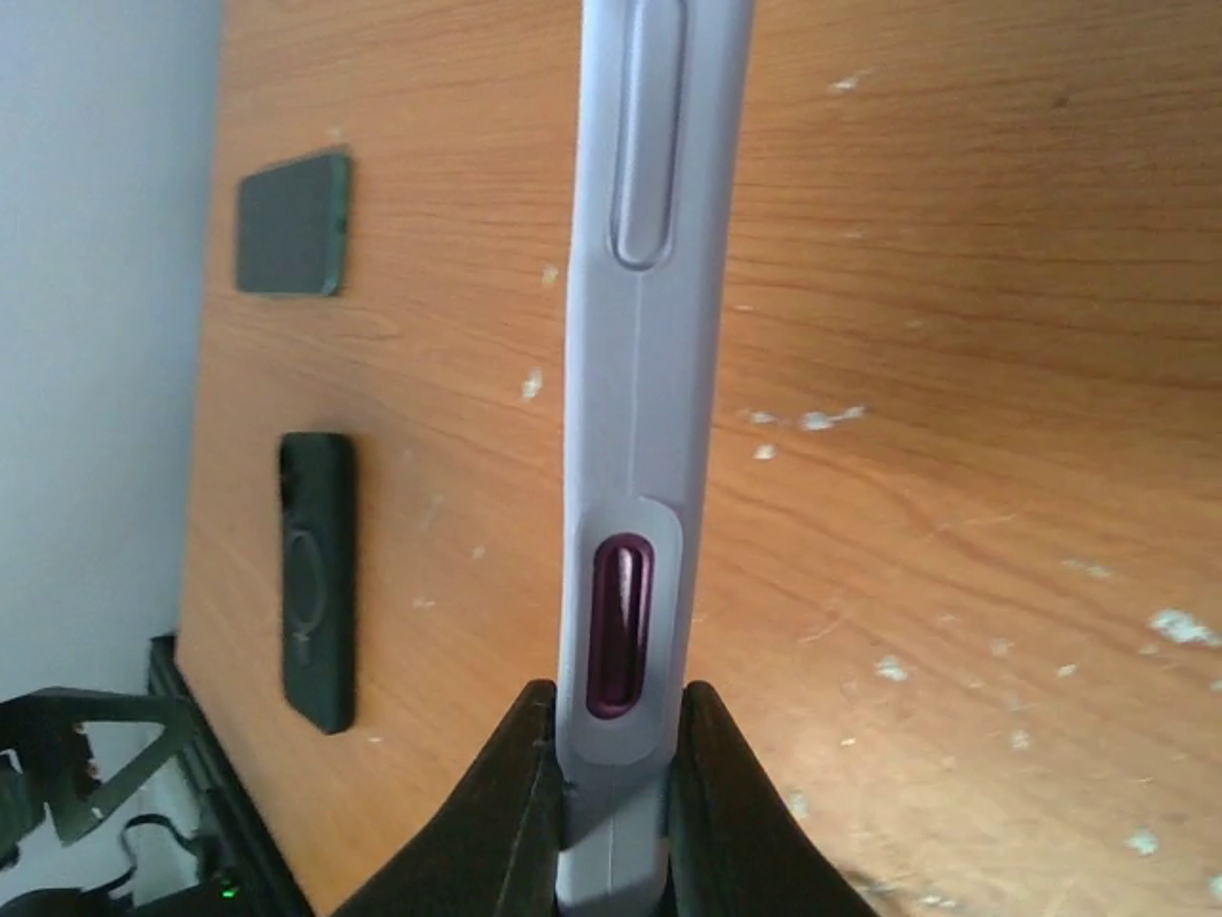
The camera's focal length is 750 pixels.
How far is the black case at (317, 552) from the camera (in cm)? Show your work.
Physical span ≈ 15.0 cm
Edges: (317, 432), (317, 728)
Apparent span = 728 - 432 = 296 px
Depth = focal length * physical span / apparent span = 750 * 15.0 / 296 = 38.0 cm
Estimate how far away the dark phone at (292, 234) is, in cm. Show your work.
Physical span ≈ 7.4 cm
Edges: (291, 295), (295, 160)
Apparent span = sqrt((295 - 291)^2 + (295 - 160)^2) = 135 px
Depth = focal length * physical span / apparent span = 750 * 7.4 / 135 = 41.1 cm
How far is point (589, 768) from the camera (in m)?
0.07
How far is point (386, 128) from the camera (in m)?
0.34
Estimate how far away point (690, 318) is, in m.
0.06
